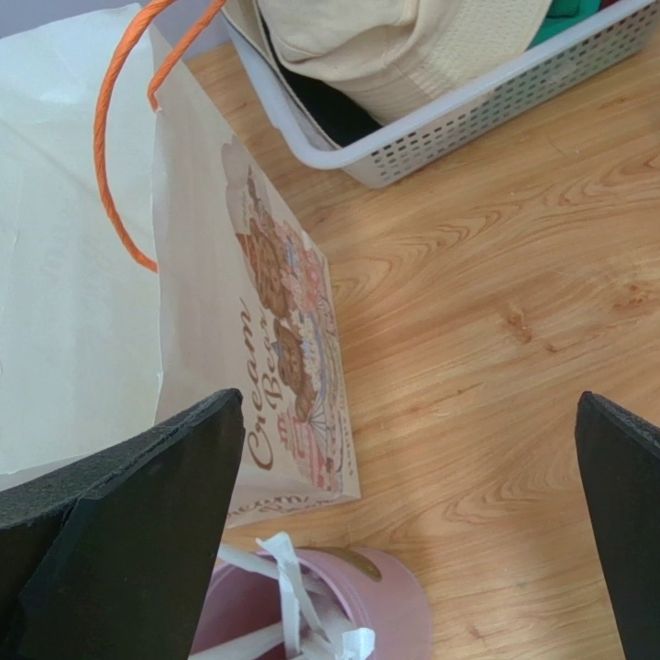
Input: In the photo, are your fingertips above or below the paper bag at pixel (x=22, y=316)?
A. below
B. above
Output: A
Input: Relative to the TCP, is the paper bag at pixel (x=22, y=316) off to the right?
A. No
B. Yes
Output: A
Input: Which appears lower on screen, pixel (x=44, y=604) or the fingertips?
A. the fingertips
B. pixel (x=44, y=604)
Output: B
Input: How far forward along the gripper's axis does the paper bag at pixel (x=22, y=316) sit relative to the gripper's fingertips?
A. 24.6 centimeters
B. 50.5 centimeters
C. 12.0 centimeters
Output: C
